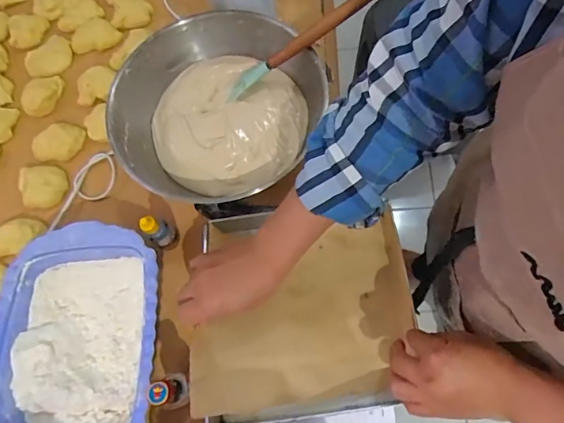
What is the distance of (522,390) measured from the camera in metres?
0.362

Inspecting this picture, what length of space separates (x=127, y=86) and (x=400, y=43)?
380mm

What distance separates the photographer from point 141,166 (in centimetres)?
55.2

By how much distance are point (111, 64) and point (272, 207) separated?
0.330 meters

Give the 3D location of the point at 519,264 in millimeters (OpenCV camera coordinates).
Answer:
(155, 35, 277)

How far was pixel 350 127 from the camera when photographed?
36.9 cm

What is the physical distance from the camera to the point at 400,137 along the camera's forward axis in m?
0.360

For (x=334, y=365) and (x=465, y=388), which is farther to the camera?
(x=334, y=365)

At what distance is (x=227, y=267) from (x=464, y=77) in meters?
0.272

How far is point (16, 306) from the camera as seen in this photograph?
54.0 centimetres

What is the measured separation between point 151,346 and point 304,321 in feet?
0.542

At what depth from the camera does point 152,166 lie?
56.9cm

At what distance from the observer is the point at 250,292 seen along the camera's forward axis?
17.00 inches

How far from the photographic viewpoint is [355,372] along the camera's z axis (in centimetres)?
49.9

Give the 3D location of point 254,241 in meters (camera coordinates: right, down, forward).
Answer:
(-0.025, 0.029, 0.441)

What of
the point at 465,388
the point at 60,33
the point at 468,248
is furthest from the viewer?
the point at 60,33

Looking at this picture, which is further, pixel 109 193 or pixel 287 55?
pixel 109 193

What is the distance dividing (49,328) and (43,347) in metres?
0.027

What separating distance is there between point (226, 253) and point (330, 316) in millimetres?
158

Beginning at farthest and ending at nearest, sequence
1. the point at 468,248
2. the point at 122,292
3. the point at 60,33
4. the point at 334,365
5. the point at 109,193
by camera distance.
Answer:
1. the point at 60,33
2. the point at 109,193
3. the point at 122,292
4. the point at 334,365
5. the point at 468,248

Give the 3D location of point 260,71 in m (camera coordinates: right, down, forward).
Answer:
(-0.026, -0.183, 0.570)

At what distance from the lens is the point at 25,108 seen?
2.222 ft

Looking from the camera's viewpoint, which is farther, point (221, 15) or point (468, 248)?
point (221, 15)
